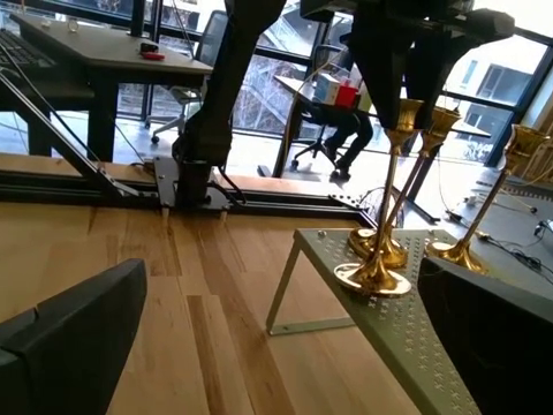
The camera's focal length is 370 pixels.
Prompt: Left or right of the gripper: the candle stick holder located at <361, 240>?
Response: The candle stick holder located at <361, 240>? right.

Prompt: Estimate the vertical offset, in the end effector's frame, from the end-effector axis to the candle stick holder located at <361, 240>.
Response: Shift 0.124 m down.

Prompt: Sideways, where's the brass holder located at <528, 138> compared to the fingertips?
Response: Maybe 0.249 m to the right.

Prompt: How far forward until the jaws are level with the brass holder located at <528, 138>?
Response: Looks like 0.257 m.

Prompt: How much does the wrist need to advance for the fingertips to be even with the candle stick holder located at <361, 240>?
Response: Around 0.278 m to go.

